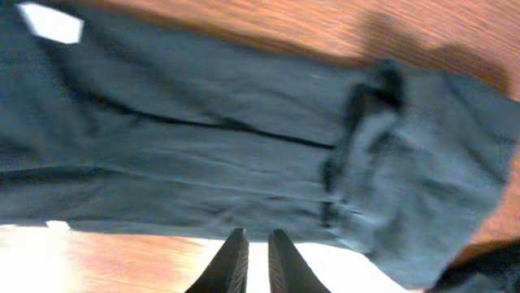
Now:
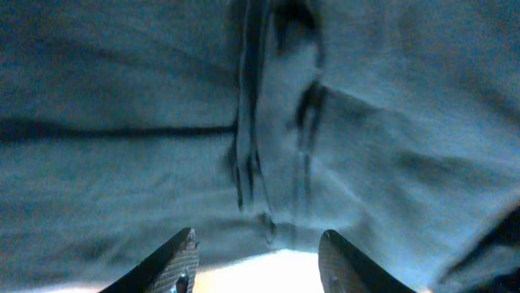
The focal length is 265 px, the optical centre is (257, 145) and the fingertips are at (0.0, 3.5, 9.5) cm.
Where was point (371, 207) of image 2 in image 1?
[404, 206]
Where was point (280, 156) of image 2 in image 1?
[359, 168]
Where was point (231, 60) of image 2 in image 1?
[343, 111]
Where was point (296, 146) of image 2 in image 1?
[369, 163]
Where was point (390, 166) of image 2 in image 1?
[417, 183]
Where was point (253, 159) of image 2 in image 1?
[341, 167]
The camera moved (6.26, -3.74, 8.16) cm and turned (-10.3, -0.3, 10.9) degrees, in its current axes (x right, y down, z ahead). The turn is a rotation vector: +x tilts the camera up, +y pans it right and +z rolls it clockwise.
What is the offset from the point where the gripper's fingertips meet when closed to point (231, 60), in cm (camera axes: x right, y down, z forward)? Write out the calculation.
In image 1: (343, 111)
Lens distortion: small
Without the rotation = (343, 111) rotated by (10.3, 0.3, -10.9) degrees = (336, 44)
Parallax in x = 336 - 231 = 105 px
Pixels from centre = 336 - 257 = 79 px
Depth = (focal length * move right - pixels from centre * move ahead) / parallax = (265 * 6.26 - 79 * 8.16) / 105 = (1658.9 - 644.64) / 105 = 1014.26 / 105 = 9.7 cm
Right of the camera = (x - centre x) * depth / focal length = (231 - 257) * 9.7 / 265 = -1.0 cm
Down from the camera = (y - centre y) * depth / focal length = (60 - 145) * 9.7 / 265 = -3.1 cm
From the fingertips = (right, down, depth) - fingertips = (-1.0, -3.1, 9.7) - (0.0, 3.5, 9.5) = (-1.0, -6.6, 0.2) cm
Would closing now pinch that exact spot? no
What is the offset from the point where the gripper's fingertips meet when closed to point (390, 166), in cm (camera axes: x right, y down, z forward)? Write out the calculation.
In image 1: (417, 183)
Lens distortion: small
Without the rotation = (417, 183) rotated by (10.3, 0.3, -10.9) degrees = (419, 104)
Parallax in y = 104 - 166 = -62 px
Pixels from centre = 104 - 145 = -41 px
Depth = (focal length * move down - pixels from centre * move ahead) / parallax = (265 * (-3.74) - (-41) * 8.16) / (-62) = (-991.1 - (-334.56)) / (-62) = -656.54 / (-62) = 10.6 cm
Right of the camera = (x - centre x) * depth / focal length = (390 - 257) * 10.6 / 265 = 5.3 cm
Down from the camera = (y - centre y) * depth / focal length = (166 - 145) * 10.6 / 265 = 0.8 cm
From the fingertips = (right, down, depth) - fingertips = (5.3, 0.8, 10.6) - (0.0, 3.5, 9.5) = (5.3, -2.7, 1.1) cm
Would closing now pinch that exact spot? no
